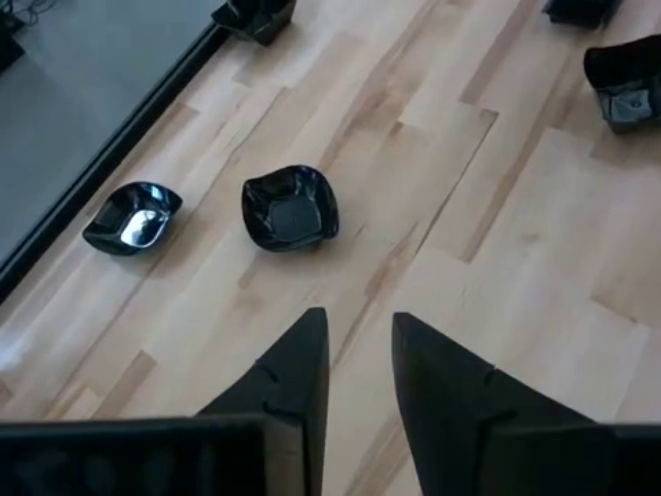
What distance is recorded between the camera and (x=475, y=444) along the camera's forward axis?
6.1 cm

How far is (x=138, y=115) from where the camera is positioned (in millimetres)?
526

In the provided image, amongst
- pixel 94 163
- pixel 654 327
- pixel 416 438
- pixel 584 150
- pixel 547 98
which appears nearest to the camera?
pixel 416 438

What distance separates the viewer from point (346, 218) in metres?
0.414

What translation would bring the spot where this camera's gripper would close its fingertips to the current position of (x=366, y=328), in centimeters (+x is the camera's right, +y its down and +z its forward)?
(2.1, 4.6, 25.4)

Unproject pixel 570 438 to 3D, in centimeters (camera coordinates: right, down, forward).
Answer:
(2.3, 1.8, 4.2)

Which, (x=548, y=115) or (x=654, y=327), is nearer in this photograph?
(x=654, y=327)

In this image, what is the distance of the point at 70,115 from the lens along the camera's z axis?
1993mm

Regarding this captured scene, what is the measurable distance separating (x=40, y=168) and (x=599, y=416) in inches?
85.73

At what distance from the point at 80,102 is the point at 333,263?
6.879 ft

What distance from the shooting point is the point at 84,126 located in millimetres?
1938

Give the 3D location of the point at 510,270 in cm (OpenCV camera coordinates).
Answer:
(14.3, 1.8, 35.7)

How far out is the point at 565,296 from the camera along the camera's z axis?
1.110 feet

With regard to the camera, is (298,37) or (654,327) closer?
(654,327)

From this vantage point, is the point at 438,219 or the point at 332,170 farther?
the point at 332,170

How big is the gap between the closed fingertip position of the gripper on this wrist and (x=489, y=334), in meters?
0.260

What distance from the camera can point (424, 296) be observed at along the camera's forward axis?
36.4 cm

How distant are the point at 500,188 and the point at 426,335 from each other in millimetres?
335

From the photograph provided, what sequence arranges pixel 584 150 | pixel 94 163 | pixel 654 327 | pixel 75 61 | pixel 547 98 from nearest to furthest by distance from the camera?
pixel 654 327
pixel 584 150
pixel 547 98
pixel 94 163
pixel 75 61

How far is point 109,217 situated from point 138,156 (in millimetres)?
95

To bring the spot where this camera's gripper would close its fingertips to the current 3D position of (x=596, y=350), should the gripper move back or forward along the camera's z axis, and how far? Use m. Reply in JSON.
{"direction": "forward", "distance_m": 0.208}

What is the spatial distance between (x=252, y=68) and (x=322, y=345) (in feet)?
1.700

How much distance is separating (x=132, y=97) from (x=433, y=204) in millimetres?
1916

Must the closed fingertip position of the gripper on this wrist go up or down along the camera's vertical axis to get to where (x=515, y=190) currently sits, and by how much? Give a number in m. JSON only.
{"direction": "up", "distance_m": 0.069}

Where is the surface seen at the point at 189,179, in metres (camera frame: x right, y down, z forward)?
(-0.153, -0.074, 0.481)

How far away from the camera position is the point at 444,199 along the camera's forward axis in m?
0.400

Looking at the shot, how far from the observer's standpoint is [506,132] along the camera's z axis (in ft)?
1.361
